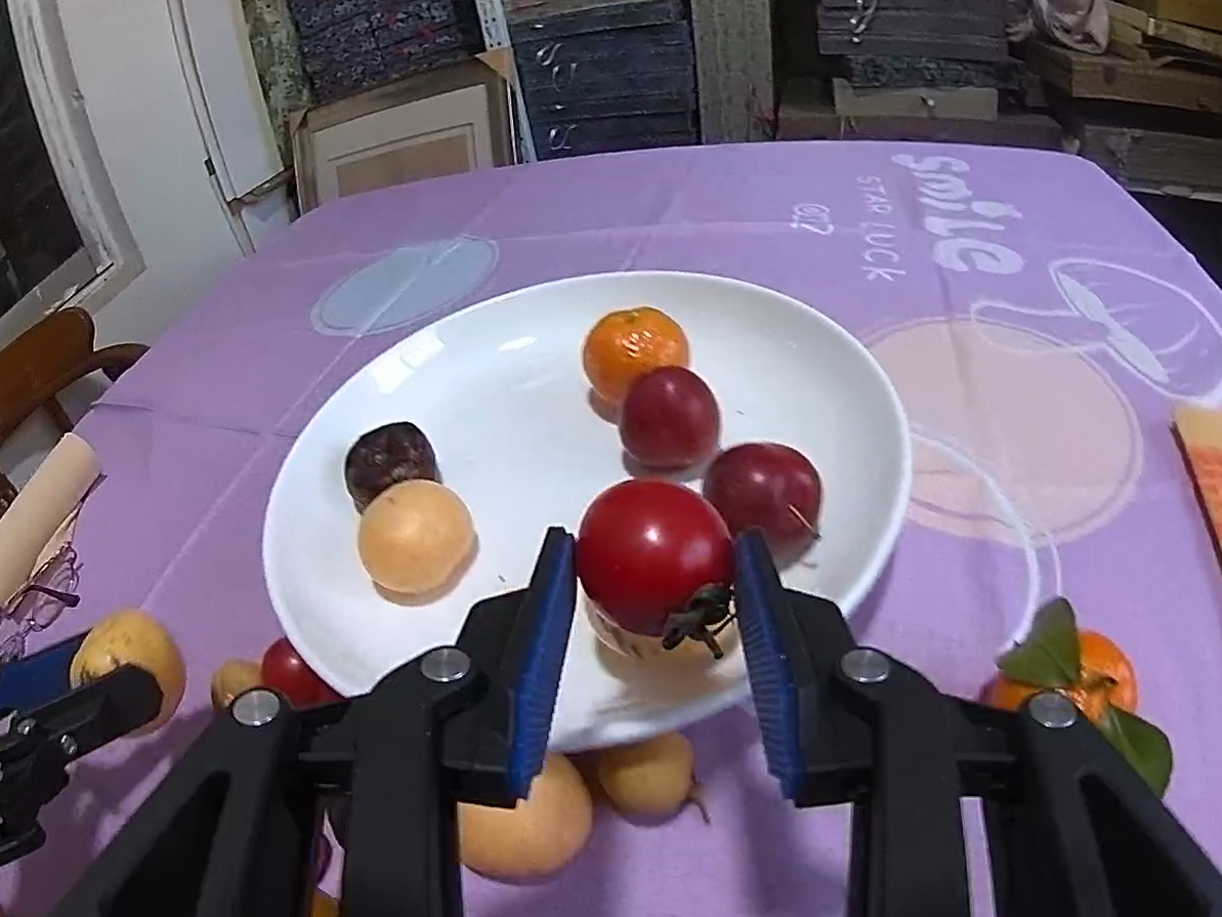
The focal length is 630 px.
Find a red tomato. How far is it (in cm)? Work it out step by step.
Pixel: (652, 542)
Edge pixels: (589, 594), (708, 505)
Apparent size = √((708 - 589)² + (594 - 505)²) = 149 px
Physical size ≈ 2.9 cm
Depth = focal length · physical size / apparent size = 630 · 2.9 / 149 = 12.3 cm
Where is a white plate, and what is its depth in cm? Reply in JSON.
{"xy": [494, 385], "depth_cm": 32.1}
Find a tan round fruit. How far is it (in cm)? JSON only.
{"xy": [414, 538], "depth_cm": 20.9}
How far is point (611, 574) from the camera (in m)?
0.114
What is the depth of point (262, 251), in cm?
64.7
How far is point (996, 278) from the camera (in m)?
0.357
